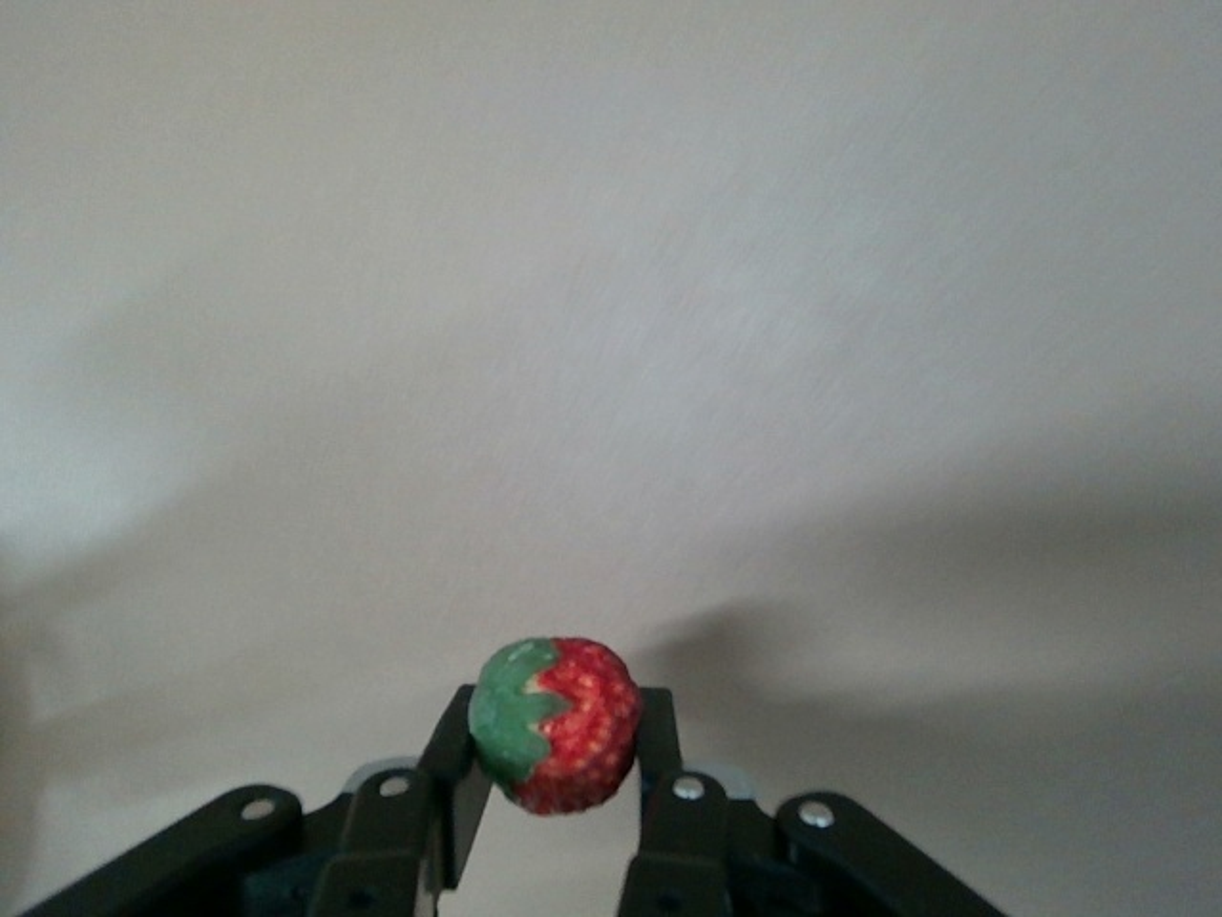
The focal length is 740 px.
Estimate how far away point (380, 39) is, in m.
0.220
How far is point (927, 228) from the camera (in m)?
0.170
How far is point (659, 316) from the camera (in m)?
0.195
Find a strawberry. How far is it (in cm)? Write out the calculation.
Position in the image: (556, 725)
Endpoints: (556, 639), (556, 814)
Span in pixels = 814 - 639 = 175 px
Physical span ≈ 3.1 cm
Distance from the camera = focal length · physical span / span in pixels = 740 · 3.1 / 175 = 13.1 cm
